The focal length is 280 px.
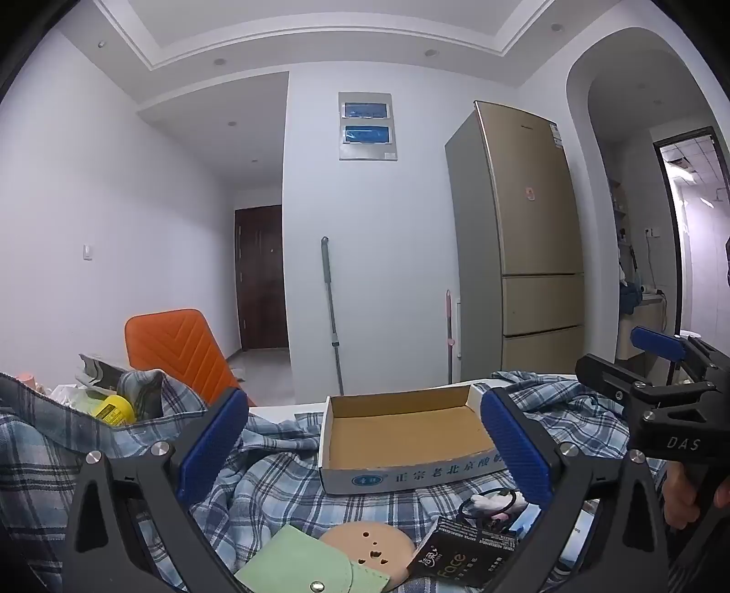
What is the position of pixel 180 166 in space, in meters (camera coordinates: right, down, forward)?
(-1.858, -1.426, 2.116)

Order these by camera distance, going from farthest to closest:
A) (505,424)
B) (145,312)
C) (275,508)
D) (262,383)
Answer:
(262,383) > (145,312) > (275,508) > (505,424)

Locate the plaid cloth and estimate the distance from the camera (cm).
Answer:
(273, 475), 26.7 cm

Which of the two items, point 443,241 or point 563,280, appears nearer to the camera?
point 563,280

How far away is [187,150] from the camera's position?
85.04 inches

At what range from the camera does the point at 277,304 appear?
13.108 ft

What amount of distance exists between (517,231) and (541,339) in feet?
1.593

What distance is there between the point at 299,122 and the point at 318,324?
1.190 m

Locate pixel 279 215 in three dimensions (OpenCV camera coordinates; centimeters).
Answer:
(-126.9, -138.1, 390.6)

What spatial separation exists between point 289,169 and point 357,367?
116.0 cm

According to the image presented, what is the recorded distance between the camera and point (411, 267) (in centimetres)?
149.1

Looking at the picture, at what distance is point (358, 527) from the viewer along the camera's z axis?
0.619ft

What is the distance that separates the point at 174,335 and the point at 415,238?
1242 millimetres

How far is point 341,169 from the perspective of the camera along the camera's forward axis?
4.637 feet

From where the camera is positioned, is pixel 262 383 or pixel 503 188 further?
pixel 262 383

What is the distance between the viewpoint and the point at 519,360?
1.064 metres

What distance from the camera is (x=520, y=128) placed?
966 millimetres

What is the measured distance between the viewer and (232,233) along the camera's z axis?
382.0cm
